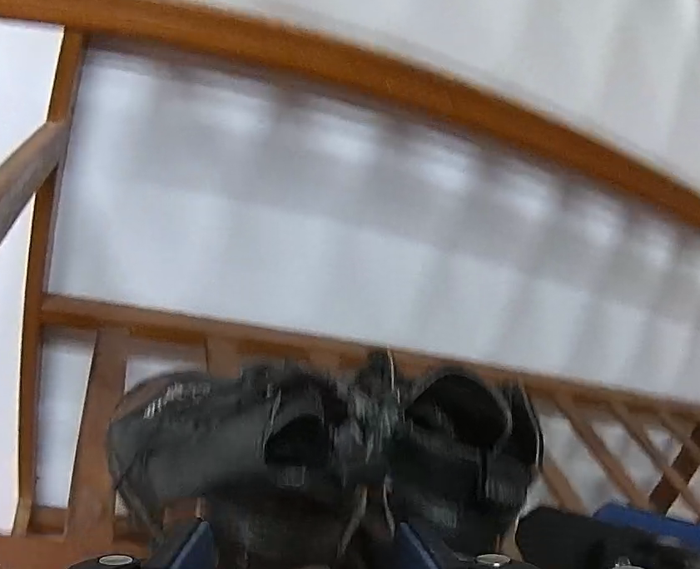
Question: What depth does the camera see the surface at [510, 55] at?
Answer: It's roughly 16.0 in from the lens.

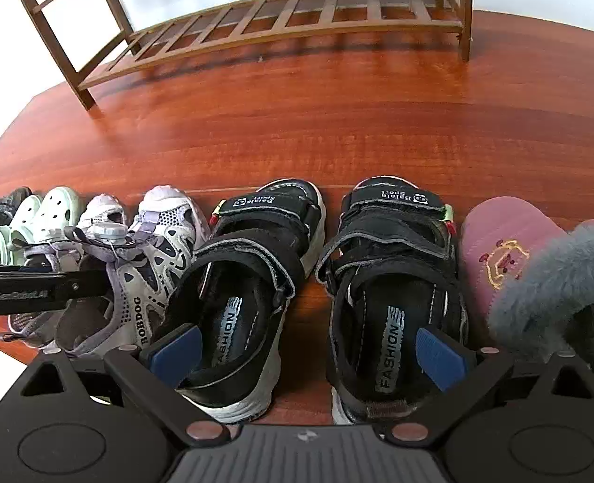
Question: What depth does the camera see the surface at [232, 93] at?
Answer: It's roughly 17.9 in from the lens.

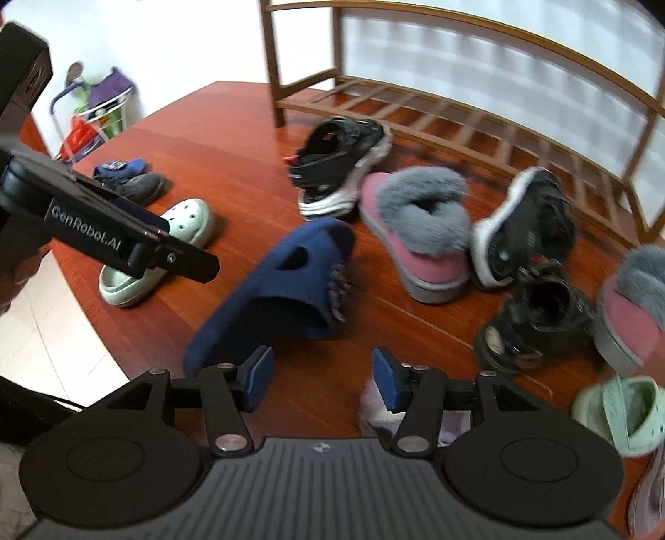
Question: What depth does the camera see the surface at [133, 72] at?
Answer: It's roughly 41.7 in from the lens.

